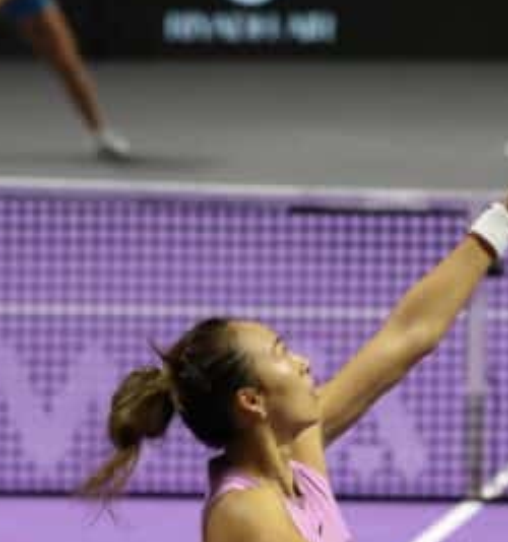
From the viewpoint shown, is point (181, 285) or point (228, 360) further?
point (181, 285)

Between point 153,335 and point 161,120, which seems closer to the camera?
point 153,335

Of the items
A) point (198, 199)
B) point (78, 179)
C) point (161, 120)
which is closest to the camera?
point (198, 199)

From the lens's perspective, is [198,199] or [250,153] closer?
[198,199]

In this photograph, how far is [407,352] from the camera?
31.7ft

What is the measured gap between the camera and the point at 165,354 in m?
9.01

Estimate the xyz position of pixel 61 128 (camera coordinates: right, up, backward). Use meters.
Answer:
(-1.12, 0.83, -37.44)

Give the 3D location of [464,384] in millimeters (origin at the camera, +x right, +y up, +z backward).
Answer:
(701, -379, -21428)

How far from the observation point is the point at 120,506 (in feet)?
62.1

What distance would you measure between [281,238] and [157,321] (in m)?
4.33

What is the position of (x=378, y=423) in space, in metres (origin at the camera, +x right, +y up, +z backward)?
(0.39, -0.48, -20.19)

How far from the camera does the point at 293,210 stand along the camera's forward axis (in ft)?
63.1

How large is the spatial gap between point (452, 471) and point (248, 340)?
10985mm

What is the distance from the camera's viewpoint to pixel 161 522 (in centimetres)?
1855

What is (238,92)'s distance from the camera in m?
40.6

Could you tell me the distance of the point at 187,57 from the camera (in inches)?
1697

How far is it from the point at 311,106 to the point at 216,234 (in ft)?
37.5

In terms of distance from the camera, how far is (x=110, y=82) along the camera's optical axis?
41699 millimetres

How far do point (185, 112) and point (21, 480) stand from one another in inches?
759

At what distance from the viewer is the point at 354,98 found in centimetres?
4006

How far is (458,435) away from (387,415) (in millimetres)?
478

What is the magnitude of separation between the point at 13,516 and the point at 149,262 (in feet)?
25.7

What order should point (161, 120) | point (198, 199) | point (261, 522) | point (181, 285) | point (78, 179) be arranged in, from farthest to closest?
point (161, 120) → point (78, 179) → point (181, 285) → point (198, 199) → point (261, 522)
